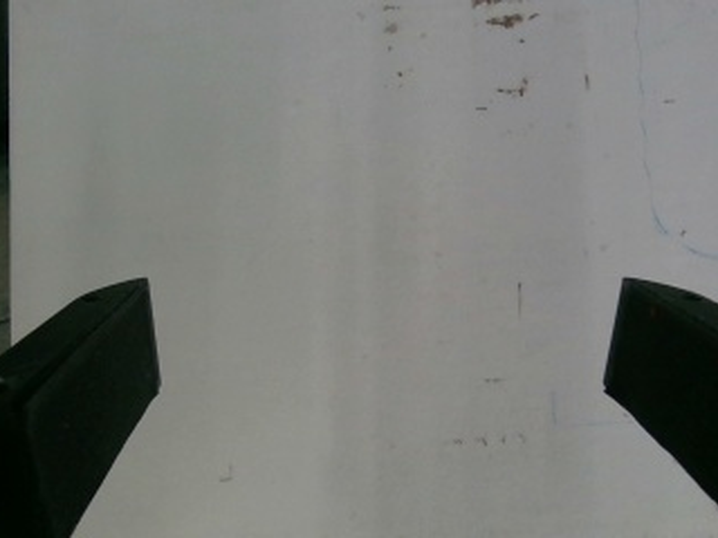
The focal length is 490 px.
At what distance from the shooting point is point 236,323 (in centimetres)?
22.3

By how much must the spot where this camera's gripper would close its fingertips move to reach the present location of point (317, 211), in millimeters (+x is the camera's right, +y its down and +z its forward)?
(-23, -33, 113)

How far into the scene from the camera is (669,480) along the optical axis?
225 mm

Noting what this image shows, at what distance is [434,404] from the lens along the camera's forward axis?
22.4 cm

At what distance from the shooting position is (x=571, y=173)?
0.230 m

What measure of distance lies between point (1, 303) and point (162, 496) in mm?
184

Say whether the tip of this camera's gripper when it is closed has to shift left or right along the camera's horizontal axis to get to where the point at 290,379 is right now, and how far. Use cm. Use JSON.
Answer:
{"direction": "left", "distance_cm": 3.5}

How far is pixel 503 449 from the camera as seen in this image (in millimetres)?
224

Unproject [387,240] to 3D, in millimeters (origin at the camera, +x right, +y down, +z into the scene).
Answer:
(13, -13, 226)

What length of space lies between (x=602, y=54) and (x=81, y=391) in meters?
0.255

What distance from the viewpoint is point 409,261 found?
0.226 metres

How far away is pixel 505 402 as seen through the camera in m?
0.225

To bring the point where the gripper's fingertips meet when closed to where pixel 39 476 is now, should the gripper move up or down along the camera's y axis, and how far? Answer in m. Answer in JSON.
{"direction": "down", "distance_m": 0.019}

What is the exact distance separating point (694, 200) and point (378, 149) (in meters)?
0.148

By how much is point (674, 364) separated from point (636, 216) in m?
0.170

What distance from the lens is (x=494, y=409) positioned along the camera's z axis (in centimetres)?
22.4

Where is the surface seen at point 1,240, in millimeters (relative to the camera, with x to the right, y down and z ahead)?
(-241, -19, 315)

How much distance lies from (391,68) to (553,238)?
0.109 m

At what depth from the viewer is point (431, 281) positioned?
0.742 feet

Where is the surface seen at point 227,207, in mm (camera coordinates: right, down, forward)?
(-61, -29, 225)

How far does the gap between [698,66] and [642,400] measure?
0.214 m

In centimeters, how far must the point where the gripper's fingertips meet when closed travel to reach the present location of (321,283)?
11.4
